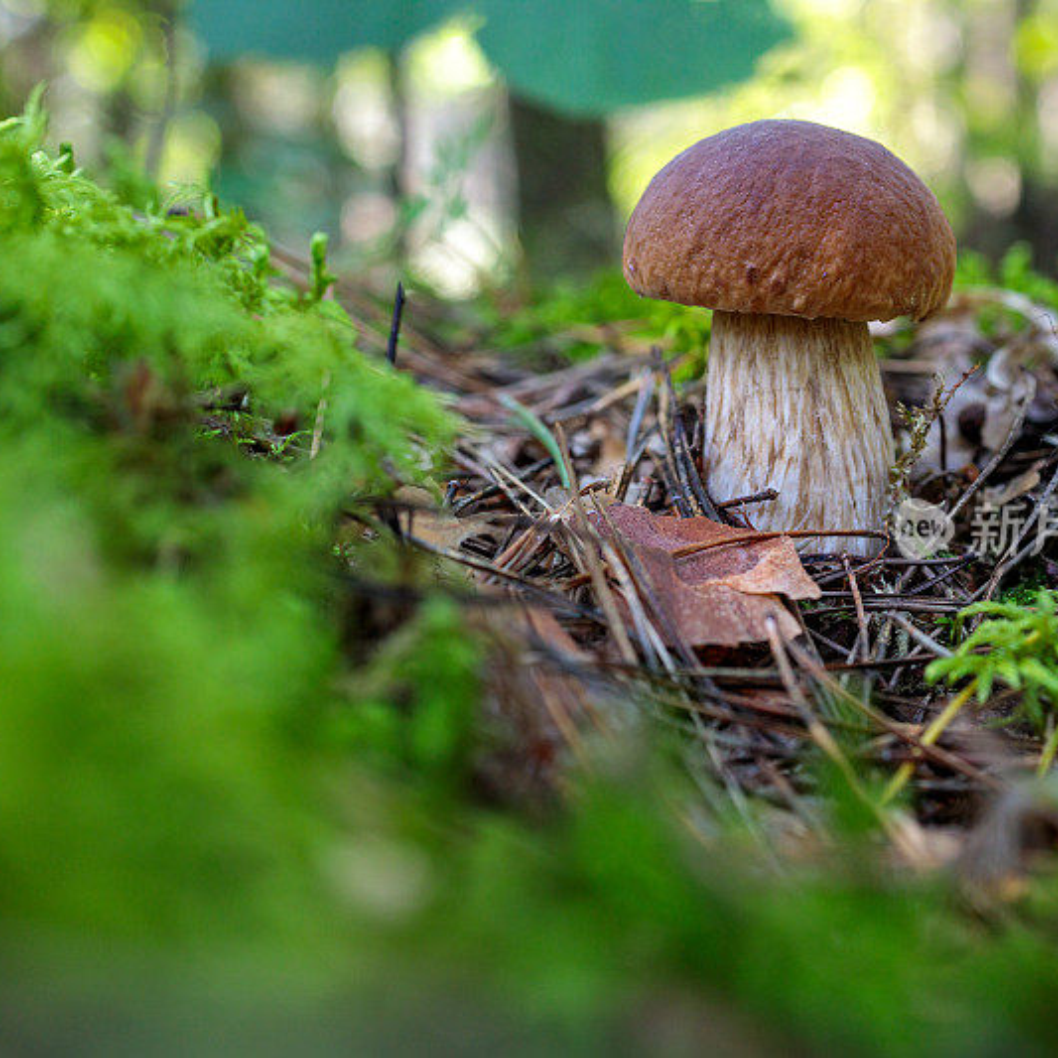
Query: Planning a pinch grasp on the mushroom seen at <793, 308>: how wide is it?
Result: 74 millimeters
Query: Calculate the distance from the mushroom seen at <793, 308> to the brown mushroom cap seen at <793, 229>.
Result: 18 millimeters
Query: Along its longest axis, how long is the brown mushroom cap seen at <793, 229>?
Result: 74 millimeters
